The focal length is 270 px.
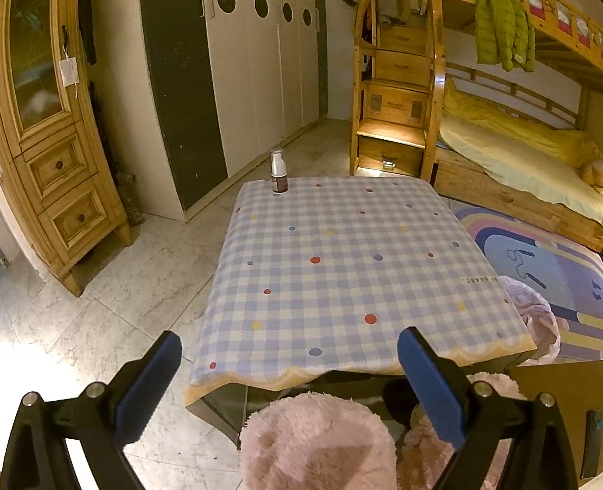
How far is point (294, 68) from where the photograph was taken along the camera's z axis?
1.837 meters

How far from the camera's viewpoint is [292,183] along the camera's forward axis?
616 mm

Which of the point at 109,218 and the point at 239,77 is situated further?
the point at 239,77

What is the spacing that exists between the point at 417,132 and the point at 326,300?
159.5cm

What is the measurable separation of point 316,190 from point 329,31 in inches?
104.14

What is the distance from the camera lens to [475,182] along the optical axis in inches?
50.41

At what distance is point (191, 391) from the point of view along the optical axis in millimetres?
281

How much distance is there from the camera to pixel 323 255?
0.418 meters

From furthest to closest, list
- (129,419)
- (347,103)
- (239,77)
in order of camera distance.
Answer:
(347,103) → (239,77) → (129,419)

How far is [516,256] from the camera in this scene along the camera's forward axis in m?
1.020

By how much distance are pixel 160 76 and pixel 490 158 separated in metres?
1.632

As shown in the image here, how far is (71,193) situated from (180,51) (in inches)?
29.69

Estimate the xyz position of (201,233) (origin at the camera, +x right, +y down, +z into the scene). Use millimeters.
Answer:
(-468, -57, 1206)

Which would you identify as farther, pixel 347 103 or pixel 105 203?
pixel 347 103

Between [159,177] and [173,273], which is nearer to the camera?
[173,273]

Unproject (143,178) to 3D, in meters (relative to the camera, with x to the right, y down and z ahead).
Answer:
(-0.796, -0.349, 1.180)

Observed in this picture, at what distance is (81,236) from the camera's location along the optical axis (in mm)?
844

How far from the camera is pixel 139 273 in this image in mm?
1005

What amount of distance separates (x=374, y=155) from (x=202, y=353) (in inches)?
63.29

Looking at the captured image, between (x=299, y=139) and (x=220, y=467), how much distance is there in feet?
7.404

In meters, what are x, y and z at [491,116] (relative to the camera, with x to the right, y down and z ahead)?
(1.676, -1.151, 1.744)

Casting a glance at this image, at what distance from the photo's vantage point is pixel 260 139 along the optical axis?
1707 mm

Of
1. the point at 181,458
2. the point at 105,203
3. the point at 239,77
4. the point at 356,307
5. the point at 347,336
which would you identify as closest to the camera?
the point at 347,336
